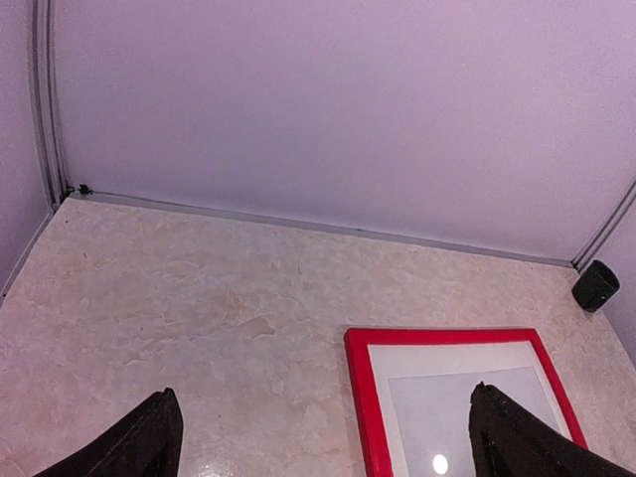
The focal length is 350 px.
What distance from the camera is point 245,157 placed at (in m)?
0.511

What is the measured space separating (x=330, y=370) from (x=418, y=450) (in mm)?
138

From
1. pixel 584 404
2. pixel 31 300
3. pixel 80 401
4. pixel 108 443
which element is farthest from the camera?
pixel 584 404

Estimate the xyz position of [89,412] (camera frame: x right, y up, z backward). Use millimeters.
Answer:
(-223, -169, -262)

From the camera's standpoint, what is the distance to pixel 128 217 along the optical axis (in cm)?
47.4

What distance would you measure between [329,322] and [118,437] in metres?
0.380

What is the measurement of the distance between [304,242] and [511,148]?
1.293 ft

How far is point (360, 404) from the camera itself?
0.346 meters

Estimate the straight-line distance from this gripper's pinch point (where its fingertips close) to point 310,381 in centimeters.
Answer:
29.0

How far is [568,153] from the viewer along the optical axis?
1.807ft

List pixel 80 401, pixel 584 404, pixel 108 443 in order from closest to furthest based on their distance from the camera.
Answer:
pixel 108 443 < pixel 80 401 < pixel 584 404

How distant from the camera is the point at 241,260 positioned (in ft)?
1.554

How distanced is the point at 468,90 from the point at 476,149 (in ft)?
0.356

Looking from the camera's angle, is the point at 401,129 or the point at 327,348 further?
the point at 401,129

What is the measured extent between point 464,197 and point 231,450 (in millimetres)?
546

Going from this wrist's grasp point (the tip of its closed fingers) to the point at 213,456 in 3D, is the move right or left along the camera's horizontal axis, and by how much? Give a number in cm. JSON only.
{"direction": "left", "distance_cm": 10.0}

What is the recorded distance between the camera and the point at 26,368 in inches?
10.37

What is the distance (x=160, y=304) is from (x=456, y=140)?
493 mm

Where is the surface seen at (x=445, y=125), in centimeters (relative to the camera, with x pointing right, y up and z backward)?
(19.7, 17.7, -50.4)

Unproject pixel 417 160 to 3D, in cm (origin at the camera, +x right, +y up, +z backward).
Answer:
(16.0, 12.7, -54.3)

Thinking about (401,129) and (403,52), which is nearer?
(403,52)

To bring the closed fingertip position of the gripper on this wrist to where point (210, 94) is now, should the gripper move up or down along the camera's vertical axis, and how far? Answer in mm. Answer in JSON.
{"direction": "up", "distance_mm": 249}

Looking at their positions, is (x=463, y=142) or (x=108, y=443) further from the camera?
(x=463, y=142)

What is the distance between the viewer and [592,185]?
1.996ft

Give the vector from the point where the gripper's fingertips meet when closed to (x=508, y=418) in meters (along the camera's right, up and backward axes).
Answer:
(0.046, 0.006, 0.024)

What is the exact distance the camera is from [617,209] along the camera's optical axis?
65.6 centimetres

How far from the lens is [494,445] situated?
7.8 cm
